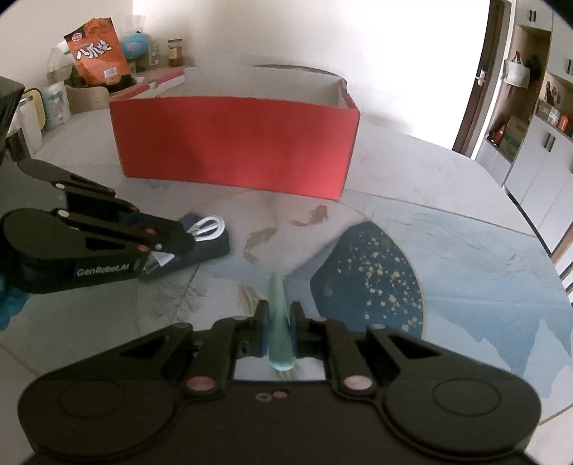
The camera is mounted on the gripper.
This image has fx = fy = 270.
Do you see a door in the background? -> Yes, on the right
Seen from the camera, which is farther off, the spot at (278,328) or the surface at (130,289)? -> the surface at (130,289)
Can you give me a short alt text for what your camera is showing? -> A black gripper reaches toward a slim pale green object on a table, with a red-sided box behind it.
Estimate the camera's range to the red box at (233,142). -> roughly 25.9 cm
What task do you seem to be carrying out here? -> Picking up a pale green object
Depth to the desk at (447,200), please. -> roughly 33.5 cm
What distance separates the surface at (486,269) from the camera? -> roughly 24.2 cm
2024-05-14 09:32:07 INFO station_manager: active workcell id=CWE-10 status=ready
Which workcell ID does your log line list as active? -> The active workcell ID is CWE-10.
